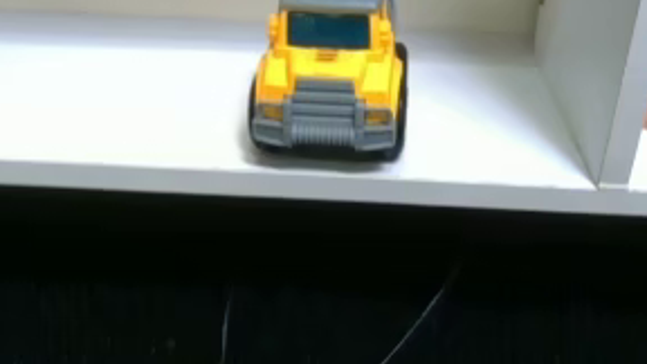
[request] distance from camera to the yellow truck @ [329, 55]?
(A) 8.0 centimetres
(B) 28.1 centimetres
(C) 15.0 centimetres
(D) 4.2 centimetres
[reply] (B)
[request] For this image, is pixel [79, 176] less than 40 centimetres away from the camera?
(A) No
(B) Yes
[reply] (B)
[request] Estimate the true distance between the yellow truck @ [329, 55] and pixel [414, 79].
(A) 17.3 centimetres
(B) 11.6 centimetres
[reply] (B)
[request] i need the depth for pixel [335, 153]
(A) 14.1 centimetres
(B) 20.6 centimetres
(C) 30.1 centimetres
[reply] (C)
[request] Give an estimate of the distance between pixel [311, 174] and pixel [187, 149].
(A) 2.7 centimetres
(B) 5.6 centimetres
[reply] (B)
